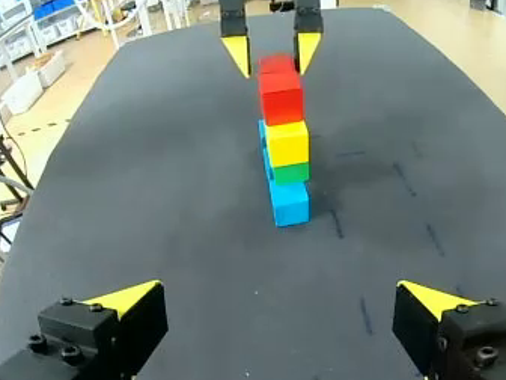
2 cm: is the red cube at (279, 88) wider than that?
Yes.
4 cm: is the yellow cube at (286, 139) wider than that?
No.
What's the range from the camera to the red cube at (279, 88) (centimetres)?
22.1 cm.
